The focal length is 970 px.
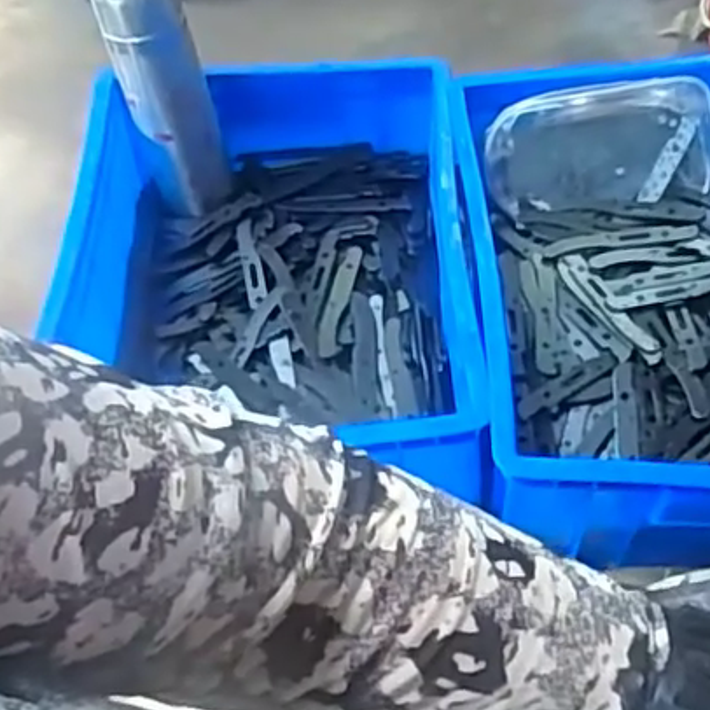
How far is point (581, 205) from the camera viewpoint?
0.803 metres

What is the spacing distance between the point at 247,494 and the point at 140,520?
35 mm

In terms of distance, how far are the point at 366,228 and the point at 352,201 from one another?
0.115 ft

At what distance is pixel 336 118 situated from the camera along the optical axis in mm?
880

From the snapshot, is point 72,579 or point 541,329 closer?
point 72,579

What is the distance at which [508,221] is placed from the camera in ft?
2.659

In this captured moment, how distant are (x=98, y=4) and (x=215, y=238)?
8.21 inches

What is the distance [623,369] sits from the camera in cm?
68.5

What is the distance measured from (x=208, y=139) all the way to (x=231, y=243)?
9.4 cm

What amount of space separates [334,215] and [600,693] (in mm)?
592

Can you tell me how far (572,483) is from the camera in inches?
22.23

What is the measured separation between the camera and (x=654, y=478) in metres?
0.556

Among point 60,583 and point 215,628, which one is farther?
point 215,628

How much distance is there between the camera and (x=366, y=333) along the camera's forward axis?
779mm

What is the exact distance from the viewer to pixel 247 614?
277 millimetres

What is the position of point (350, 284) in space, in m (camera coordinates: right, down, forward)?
(-0.003, -0.059, 0.807)

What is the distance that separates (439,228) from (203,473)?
1.564 ft

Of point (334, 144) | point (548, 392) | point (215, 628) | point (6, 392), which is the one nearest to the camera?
point (6, 392)

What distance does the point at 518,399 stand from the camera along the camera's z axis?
27.02 inches

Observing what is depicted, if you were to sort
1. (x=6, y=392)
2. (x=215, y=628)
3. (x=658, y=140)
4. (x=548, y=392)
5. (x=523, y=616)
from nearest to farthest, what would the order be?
(x=6, y=392) → (x=215, y=628) → (x=523, y=616) → (x=548, y=392) → (x=658, y=140)

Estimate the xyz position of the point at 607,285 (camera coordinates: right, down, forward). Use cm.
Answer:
(19.6, -5.4, 73.5)

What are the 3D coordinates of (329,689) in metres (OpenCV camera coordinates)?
(-0.007, 0.103, 0.304)

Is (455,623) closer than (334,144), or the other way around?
(455,623)
